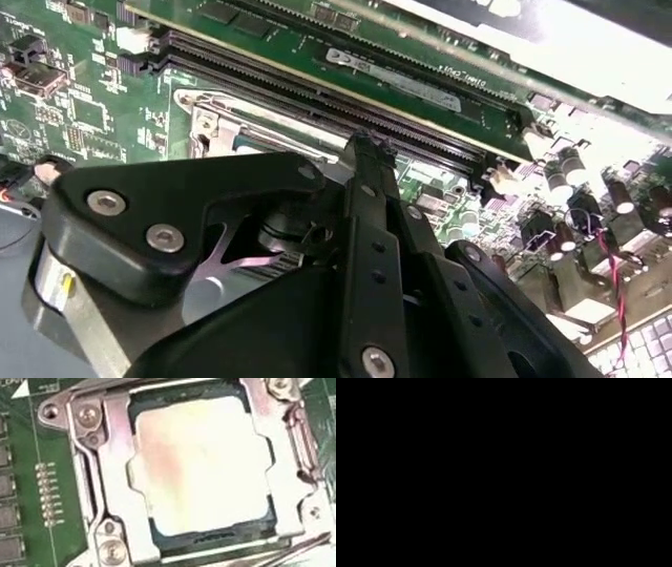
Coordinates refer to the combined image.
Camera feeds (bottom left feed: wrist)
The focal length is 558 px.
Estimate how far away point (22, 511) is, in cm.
18.7
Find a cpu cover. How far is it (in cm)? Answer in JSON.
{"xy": [89, 461], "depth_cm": 18.9}
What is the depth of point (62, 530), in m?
0.186
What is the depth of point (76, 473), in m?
0.190
